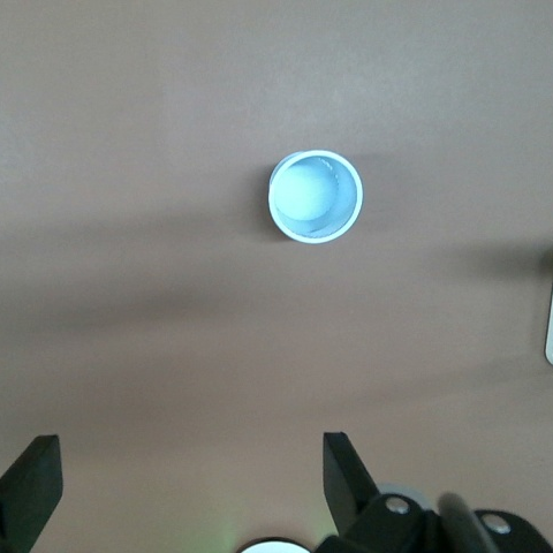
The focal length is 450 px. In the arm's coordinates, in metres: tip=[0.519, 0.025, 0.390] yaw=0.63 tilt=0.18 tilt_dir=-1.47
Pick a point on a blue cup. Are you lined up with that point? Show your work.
Blue cup: at (315, 196)
Where the gripper would land: (237, 241)
Error right in the picture ~ 0.090 m
Error up in the picture ~ 0.054 m
Picture right, in the arm's axes = (cos(yaw), sin(yaw)) = (cos(0.63), sin(0.63)) = (0.808, 0.589)
Picture up, in the arm's axes = (-sin(yaw), cos(yaw)) = (-0.589, 0.808)
Move = error right * picture right + error up * picture up = 0.090 * (0.808, 0.589) + 0.054 * (-0.589, 0.808) = (0.041, 0.097) m
Target = tip + move = (0.519, 0.025) + (0.041, 0.097) = (0.560, 0.122) m
Length of the move = sqrt(0.041**2 + 0.097**2) = 0.105 m
Lined up (within 0.02 m)? 0.105 >= 0.02, so no
